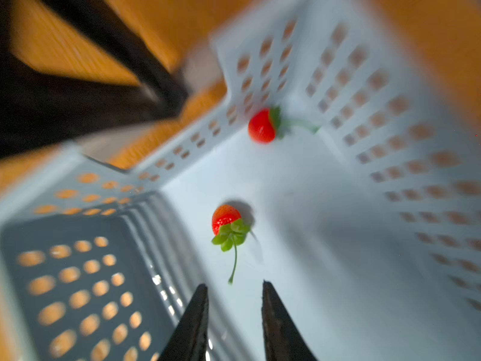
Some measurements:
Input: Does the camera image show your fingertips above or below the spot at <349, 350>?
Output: above
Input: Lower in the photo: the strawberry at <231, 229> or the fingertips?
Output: the fingertips
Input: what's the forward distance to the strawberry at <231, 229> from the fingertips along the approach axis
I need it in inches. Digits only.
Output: 2.4
